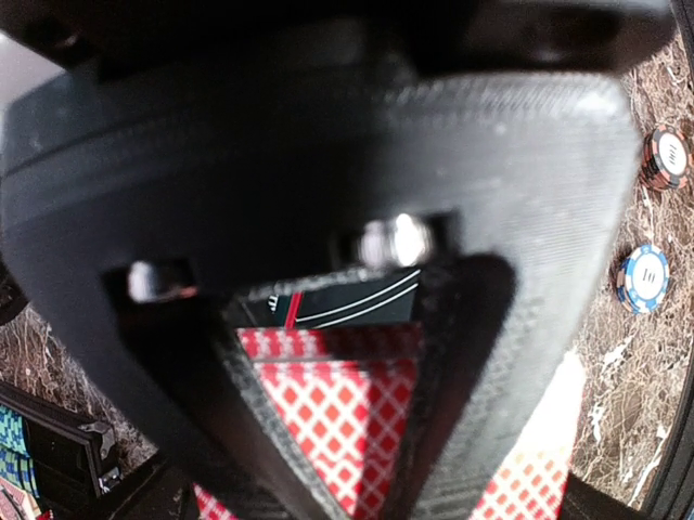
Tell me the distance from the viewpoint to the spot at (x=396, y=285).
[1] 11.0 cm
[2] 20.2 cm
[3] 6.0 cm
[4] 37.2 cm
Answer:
2
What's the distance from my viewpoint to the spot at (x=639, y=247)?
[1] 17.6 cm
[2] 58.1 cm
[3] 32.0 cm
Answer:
1
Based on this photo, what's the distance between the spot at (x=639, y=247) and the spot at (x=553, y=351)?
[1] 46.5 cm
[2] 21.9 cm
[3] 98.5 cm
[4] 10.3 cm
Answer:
2
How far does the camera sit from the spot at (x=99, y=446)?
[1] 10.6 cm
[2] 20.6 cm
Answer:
2
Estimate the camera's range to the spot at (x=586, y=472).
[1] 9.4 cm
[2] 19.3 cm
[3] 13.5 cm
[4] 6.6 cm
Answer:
2
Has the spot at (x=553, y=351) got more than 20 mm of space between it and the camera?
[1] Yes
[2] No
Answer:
1
